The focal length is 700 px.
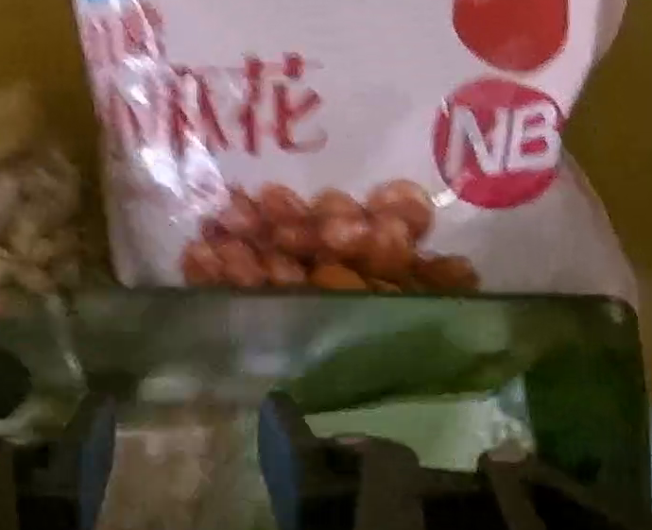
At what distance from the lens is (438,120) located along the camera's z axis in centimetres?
21.3

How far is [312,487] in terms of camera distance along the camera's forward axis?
9.4 centimetres

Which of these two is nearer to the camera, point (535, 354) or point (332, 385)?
point (535, 354)

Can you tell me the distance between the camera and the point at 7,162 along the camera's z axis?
248 millimetres

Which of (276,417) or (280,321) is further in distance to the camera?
(280,321)

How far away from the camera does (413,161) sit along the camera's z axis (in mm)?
214

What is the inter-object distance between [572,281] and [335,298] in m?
0.075

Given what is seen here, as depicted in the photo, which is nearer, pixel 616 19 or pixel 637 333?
pixel 637 333

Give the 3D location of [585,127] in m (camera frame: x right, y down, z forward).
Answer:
(0.102, -0.051, 0.256)

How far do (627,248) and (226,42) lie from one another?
179mm

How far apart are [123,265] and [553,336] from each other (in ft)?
0.560

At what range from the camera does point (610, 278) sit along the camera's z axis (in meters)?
0.223

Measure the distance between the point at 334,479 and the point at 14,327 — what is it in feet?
0.620

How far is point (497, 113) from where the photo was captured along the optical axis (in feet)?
0.687

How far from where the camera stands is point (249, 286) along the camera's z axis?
237 millimetres

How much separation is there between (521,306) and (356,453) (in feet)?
0.366

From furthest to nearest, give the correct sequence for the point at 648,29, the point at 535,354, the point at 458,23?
the point at 648,29 > the point at 458,23 > the point at 535,354

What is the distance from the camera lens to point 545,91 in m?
0.207

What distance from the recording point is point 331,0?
222 millimetres

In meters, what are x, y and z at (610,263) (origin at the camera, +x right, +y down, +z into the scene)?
(0.096, 0.000, 0.224)

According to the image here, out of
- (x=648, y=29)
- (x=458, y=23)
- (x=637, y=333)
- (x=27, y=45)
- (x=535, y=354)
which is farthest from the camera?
(x=27, y=45)

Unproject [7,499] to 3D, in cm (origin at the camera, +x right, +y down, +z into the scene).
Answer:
(-3.6, 2.8, 7.3)

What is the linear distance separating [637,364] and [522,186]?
65mm
